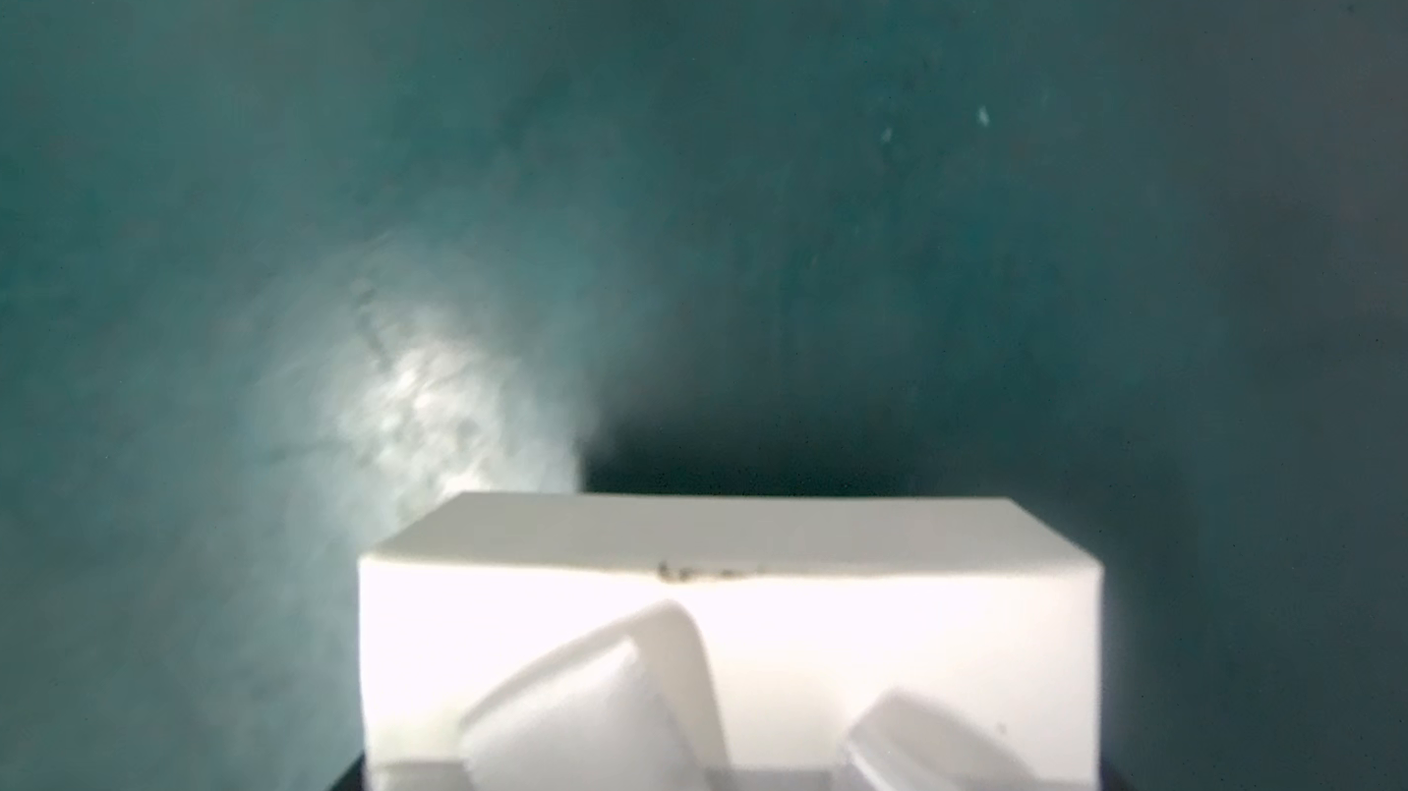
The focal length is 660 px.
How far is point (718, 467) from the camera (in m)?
0.11
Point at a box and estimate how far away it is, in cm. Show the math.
Location: (756, 714)
Edge pixels: (363, 711), (1098, 711)
Apparent size = 1098 − 363 = 735 px
Actual size ≈ 7.1 cm
Distance = focal length × actual size ÷ apparent size = 660 × 7.1 ÷ 735 = 6.4 cm
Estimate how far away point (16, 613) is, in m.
0.12
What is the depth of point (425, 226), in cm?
11.5
